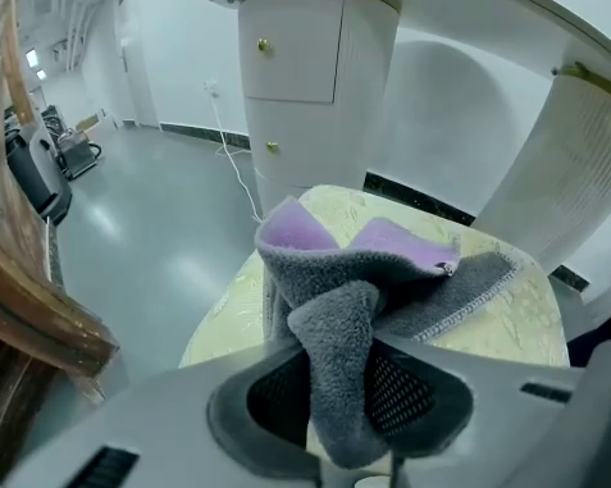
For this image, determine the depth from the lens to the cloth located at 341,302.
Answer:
Around 90 mm.
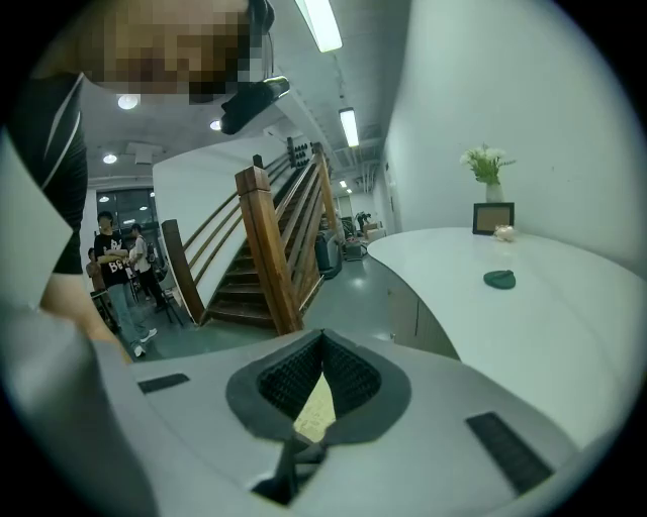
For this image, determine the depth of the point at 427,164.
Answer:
Around 1076 mm.
